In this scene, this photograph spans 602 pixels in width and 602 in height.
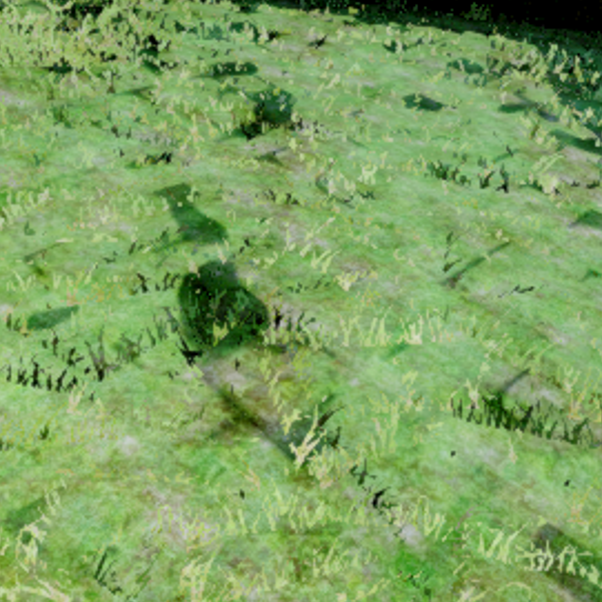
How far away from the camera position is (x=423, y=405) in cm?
272

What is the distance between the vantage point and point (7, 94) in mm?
4451

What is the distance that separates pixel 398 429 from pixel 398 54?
3.95 metres

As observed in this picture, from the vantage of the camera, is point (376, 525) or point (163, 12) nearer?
point (376, 525)

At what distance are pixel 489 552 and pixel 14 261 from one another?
2.21 metres

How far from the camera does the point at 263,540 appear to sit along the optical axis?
230cm

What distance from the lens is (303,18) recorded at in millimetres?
6159

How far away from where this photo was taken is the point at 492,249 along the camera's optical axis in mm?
3522

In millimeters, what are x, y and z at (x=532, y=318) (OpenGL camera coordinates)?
(1034, -73, -3116)

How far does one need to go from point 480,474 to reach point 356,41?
4.35m

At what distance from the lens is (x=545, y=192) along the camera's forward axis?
4.02m

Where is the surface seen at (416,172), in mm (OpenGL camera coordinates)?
(683, 762, -4061)

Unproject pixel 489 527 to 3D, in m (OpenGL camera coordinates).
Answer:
(0.61, -0.69, -2.35)

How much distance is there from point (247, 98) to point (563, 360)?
2792 mm

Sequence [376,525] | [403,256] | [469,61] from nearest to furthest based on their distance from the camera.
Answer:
[376,525] < [403,256] < [469,61]

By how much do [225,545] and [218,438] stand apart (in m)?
0.38

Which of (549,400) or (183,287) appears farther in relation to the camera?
(183,287)

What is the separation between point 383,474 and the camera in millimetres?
2485

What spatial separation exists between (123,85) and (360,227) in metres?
2.10

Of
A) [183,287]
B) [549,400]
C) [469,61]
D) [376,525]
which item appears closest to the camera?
[376,525]

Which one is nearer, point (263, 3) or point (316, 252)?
point (316, 252)

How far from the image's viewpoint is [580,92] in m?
5.24

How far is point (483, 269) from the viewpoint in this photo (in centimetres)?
339
